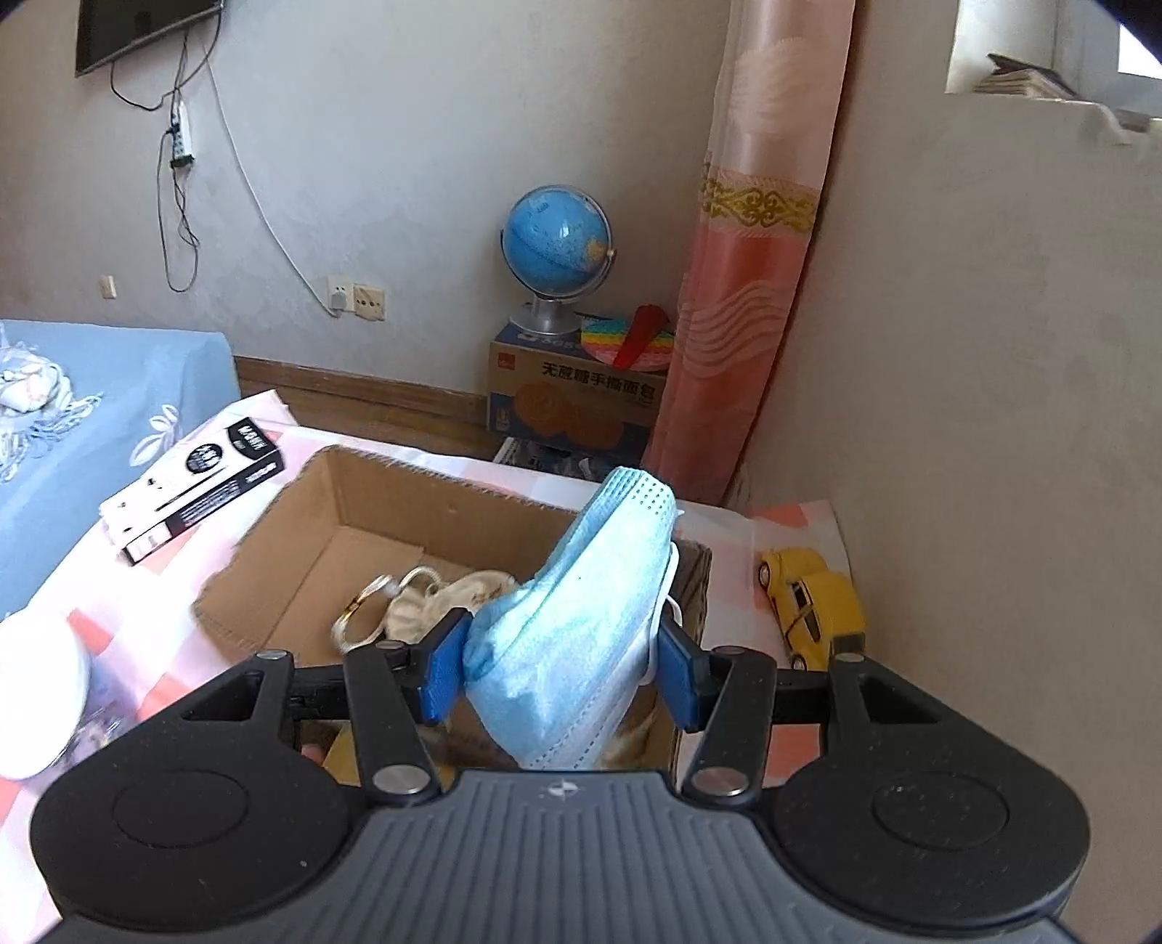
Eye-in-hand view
(1) How far does the camera sit from the open cardboard box? Report lengths in metres. Use a full sentence.
Solution: The open cardboard box has a depth from the camera of 0.306 metres.
(2) will need to grip the light blue face mask, how wide is it
Report lengths in metres. Use a full sentence.
Solution: Measured across, the light blue face mask comes to 0.036 metres.
(3) depth of the light blue face mask
Report lengths in metres. Use a full sentence.
Solution: The light blue face mask has a depth from the camera of 0.123 metres.
(4) Depth of the yellow toy car from the viewer? Report lengths in metres. Use a full sentence.
Solution: The camera is separated from the yellow toy car by 0.295 metres.
